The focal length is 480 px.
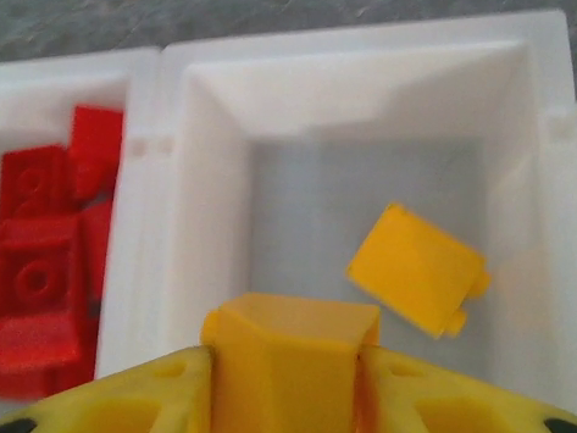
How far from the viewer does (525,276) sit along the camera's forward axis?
13.7cm

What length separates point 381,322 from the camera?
0.196m

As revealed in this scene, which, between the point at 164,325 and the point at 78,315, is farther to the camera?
the point at 78,315

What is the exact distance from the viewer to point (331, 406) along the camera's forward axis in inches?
3.10

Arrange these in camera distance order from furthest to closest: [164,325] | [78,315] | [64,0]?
[64,0], [78,315], [164,325]

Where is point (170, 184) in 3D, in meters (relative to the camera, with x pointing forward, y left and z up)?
(0.142, 0.035, 0.010)

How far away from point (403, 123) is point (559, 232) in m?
0.080

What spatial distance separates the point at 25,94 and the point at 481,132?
0.175 m

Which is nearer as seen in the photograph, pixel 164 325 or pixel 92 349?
pixel 164 325

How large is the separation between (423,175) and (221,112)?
3.52 inches

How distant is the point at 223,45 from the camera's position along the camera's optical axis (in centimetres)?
14.7

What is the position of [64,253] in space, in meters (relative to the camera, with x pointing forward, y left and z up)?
(0.191, 0.090, -0.015)

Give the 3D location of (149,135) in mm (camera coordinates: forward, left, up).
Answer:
(147, 43, 25)

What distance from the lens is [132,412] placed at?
7.2 centimetres

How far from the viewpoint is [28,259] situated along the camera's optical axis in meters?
0.190

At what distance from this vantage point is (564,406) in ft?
0.367

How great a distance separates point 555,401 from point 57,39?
0.940ft

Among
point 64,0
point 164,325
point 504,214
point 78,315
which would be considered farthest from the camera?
point 64,0

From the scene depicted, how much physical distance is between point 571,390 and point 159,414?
9.5 cm

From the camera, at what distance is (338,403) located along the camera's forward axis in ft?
0.258

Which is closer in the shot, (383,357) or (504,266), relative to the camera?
(383,357)

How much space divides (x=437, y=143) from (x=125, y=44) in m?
0.173

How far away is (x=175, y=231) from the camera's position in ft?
0.460
